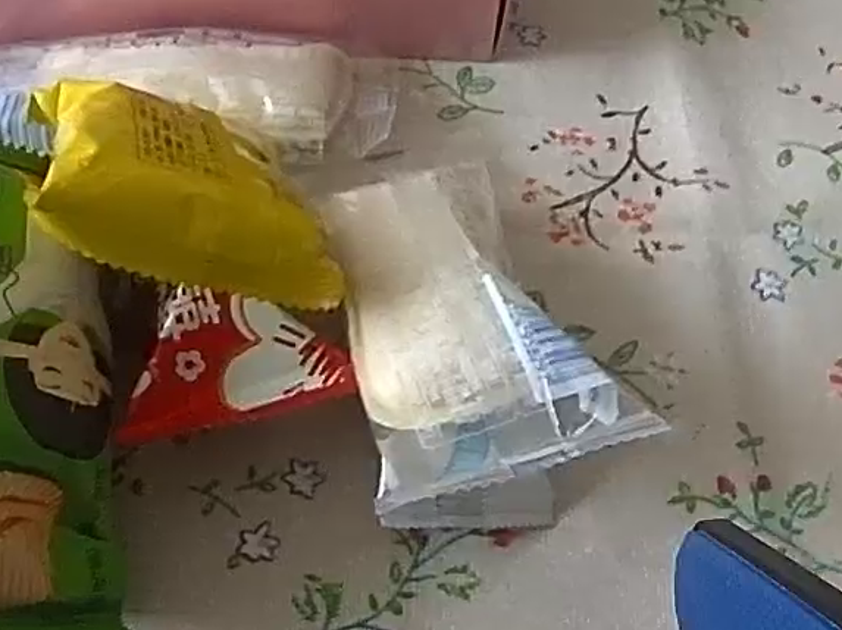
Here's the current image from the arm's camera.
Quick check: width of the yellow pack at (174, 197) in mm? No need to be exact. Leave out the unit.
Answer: 55
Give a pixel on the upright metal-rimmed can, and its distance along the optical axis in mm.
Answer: Not in the image
